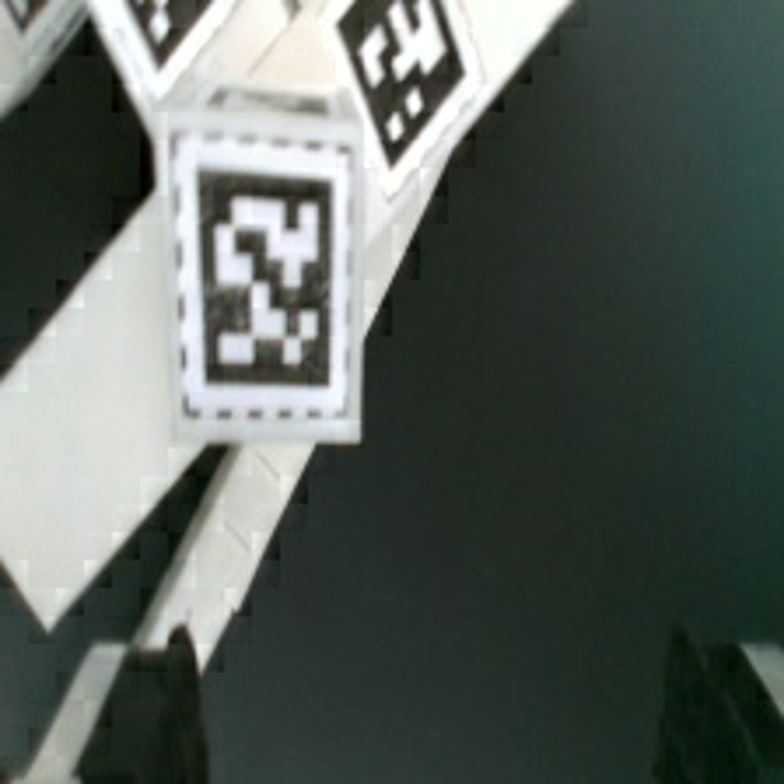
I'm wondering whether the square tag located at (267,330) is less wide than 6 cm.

yes

